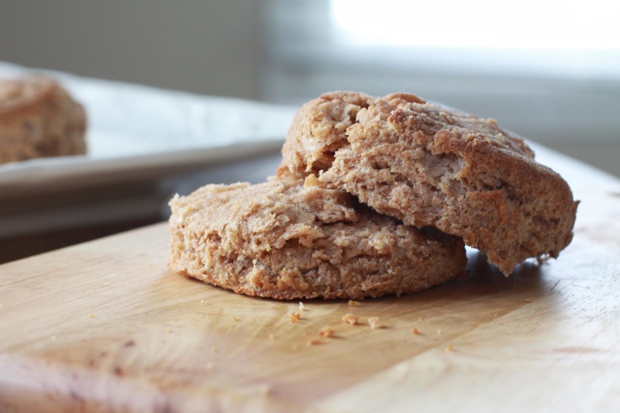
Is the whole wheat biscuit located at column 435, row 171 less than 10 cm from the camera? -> No
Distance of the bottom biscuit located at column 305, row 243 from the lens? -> 26.1 cm
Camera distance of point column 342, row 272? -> 26.1 cm
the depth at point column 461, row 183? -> 25.9 cm
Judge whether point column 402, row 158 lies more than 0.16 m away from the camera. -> Yes
